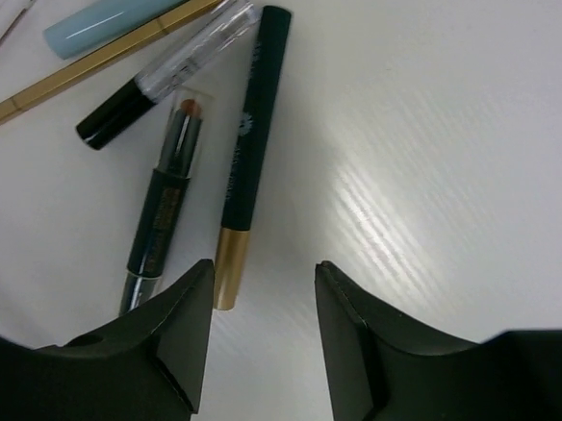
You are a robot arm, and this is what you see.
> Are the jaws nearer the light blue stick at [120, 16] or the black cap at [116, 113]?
black cap
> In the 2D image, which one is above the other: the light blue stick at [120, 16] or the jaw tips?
the light blue stick at [120, 16]
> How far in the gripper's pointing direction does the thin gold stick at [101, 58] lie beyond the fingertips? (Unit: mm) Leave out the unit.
75
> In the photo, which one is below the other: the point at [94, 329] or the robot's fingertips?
the point at [94, 329]
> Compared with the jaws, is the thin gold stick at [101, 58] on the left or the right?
left
